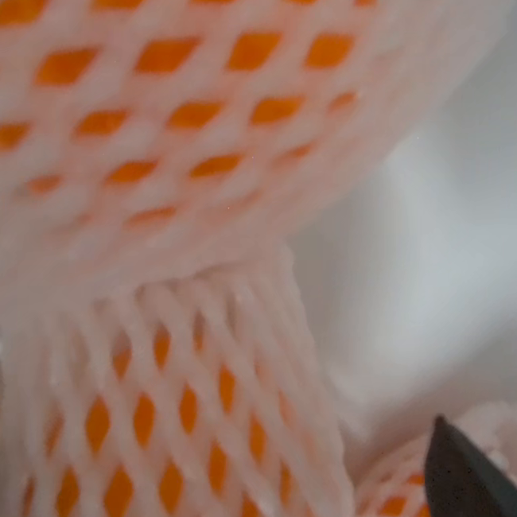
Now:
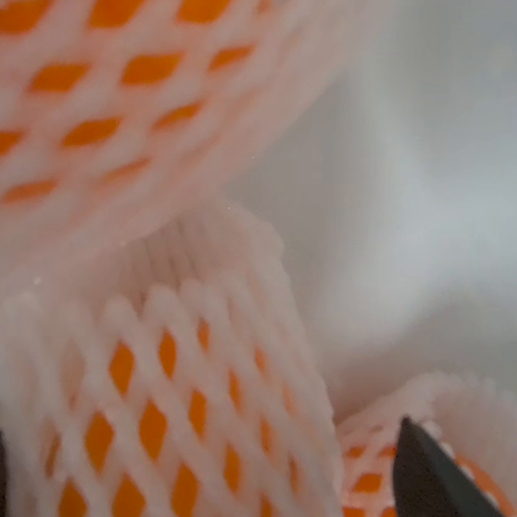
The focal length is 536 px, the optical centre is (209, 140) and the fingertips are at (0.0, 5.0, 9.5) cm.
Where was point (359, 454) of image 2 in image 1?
[388, 478]
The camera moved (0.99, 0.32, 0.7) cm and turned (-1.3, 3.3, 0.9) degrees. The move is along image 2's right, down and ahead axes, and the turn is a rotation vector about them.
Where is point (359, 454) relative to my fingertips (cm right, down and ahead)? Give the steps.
In image 1: (388, 478)
Lens distortion: small
Without the rotation = (388, 478) rotated by (1.3, -3.3, -0.9) degrees = (357, 453)
Shift in x = 357 − 359 = -2 px, too small to triangulate
Estimated depth ≈ 13.9 cm
Right of the camera ≈ 3.9 cm
Down from the camera ≈ 7.6 cm
From the fingertips = (right, down, depth) − fingertips = (3.9, 7.6, 13.9) − (0.0, 5.0, 9.5) = (3.9, 2.6, 4.4) cm
Between the fingers? no
